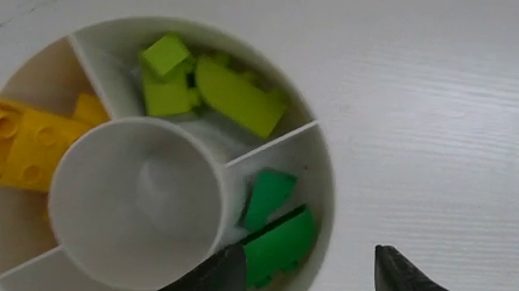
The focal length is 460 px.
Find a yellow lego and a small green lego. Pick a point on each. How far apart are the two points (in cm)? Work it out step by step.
Yellow lego: pixel (12, 144), depth ≈ 16.7 cm
Small green lego: pixel (258, 109), depth ≈ 21.8 cm
Gap in the image plane ≈ 8.7 cm
Depth gap = 21.8 − 16.7 = 5.1 cm
Total distance = √(gap in the image plane² + depth gap²) = √(8.7² + 5.1²) = 10.1 cm
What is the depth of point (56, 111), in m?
0.199
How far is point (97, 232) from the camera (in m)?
0.182
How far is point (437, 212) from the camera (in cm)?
29.3
